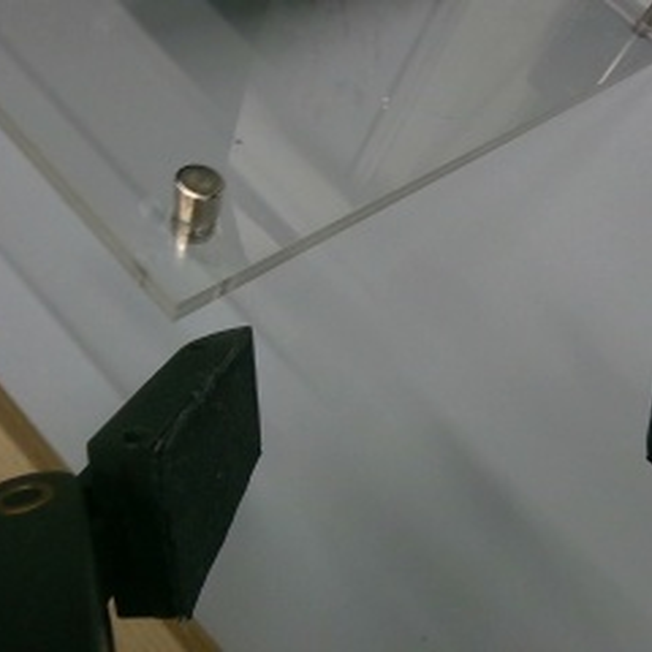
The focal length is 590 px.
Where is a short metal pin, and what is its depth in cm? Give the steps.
Pixel: (196, 202)
Endpoints: (175, 201), (218, 206)
Size in the image = sqrt((218 - 175)**2 + (206 - 201)**2) = 43 px
True size ~ 1.1 cm
Distance = focal length * true size / size in the image = 590 * 1.1 / 43 = 15.1 cm
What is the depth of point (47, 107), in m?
0.150
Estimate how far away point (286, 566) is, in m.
0.118
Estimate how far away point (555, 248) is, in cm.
17.5
